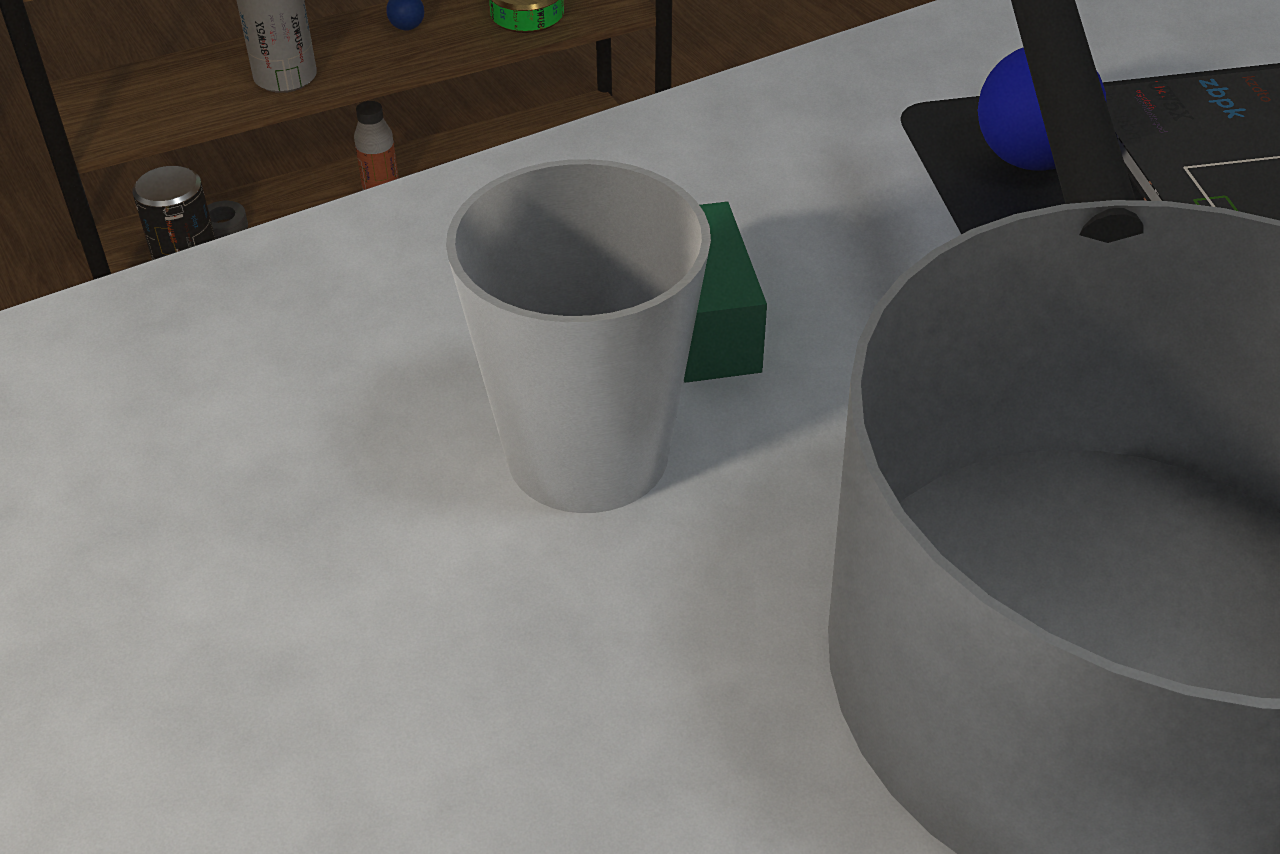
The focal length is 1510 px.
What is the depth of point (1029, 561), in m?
0.531
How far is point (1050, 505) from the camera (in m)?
0.550
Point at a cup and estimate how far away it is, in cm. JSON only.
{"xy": [591, 371], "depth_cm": 49.1}
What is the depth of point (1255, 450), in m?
0.540
